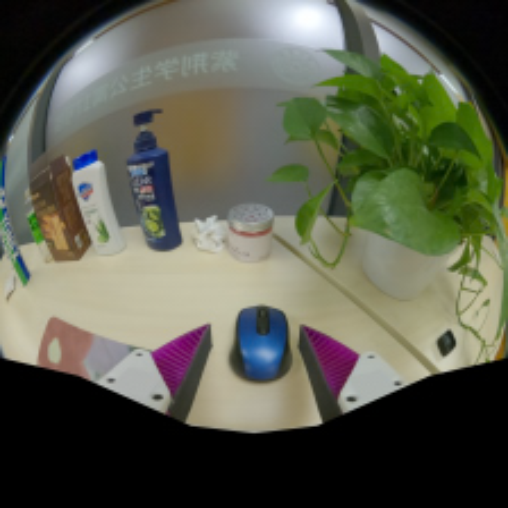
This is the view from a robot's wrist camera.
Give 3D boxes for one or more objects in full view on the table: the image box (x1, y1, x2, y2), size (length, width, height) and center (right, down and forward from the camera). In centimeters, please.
- blue computer mouse: [231, 306, 293, 381]; [7.7, 5.4, 4.0]; [0.8, 9.2, 18.6] cm

